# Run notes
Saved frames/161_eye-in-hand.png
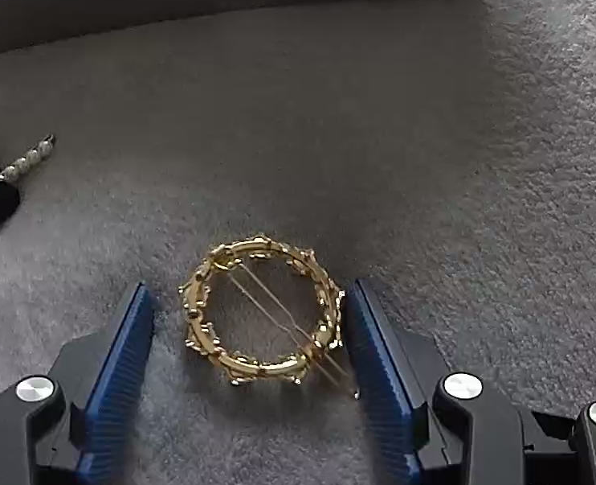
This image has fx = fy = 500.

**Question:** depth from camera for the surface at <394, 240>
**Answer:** Somewhere near 12.1 cm.

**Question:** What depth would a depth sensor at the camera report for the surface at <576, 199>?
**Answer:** Maybe 11.4 cm.

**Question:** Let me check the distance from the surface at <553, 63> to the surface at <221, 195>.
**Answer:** Around 11.4 cm.

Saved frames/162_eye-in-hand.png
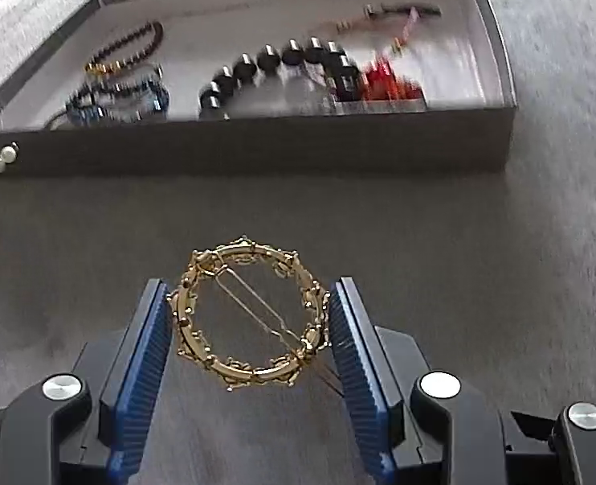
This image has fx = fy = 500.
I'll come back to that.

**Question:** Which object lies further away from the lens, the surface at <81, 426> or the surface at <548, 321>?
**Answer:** That would be the surface at <548, 321>.

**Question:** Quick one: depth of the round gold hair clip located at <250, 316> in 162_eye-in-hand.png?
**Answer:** The round gold hair clip located at <250, 316> in 162_eye-in-hand.png sits about 17.9 cm away.

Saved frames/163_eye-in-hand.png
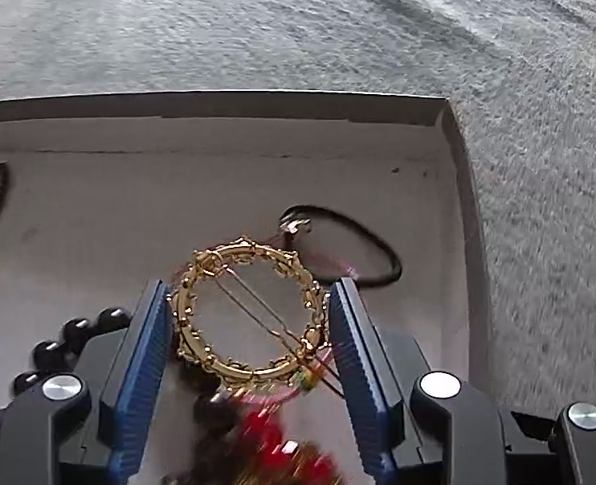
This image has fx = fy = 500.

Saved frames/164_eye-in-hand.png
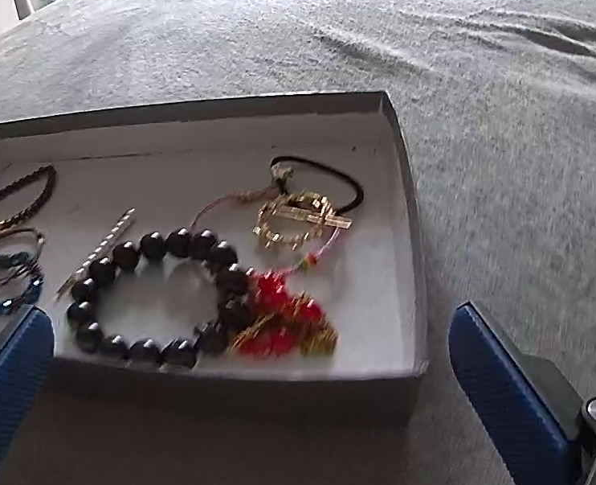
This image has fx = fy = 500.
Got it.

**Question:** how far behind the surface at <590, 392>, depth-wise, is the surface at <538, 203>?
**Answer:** Depth difference is 7.8 cm.

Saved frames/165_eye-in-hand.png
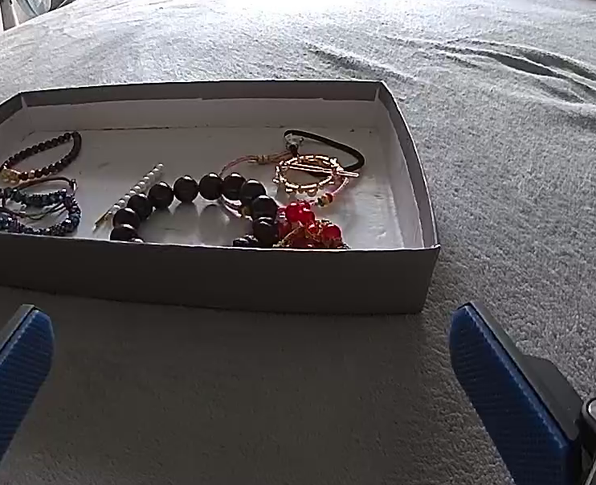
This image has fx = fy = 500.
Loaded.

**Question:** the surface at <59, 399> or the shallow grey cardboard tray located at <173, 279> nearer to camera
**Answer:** I'd say the surface at <59, 399>.

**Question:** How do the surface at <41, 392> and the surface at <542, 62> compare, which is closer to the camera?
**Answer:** Pretty sure it's the surface at <41, 392>.

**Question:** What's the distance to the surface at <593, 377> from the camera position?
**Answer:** I'd say 17.0 cm.

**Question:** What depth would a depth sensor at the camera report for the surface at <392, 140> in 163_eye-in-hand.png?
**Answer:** Estimated at 21.0 cm.

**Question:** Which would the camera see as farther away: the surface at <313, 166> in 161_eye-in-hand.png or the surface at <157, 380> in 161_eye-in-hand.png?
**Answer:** The surface at <313, 166> in 161_eye-in-hand.png is deeper.

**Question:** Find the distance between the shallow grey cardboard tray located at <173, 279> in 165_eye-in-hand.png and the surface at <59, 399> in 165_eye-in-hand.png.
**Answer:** My estimate is 6.9 cm.

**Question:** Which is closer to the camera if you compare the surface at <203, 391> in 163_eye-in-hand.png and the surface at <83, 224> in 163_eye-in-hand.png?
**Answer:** The surface at <203, 391> in 163_eye-in-hand.png, by the look of it.

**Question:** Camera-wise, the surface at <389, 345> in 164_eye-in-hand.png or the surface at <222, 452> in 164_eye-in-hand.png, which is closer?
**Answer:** It looks like the surface at <222, 452> in 164_eye-in-hand.png is nearer.

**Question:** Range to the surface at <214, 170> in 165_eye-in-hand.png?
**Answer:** Close to 30.9 cm.

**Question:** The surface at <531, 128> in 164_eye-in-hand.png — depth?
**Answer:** 28.8 cm or so.

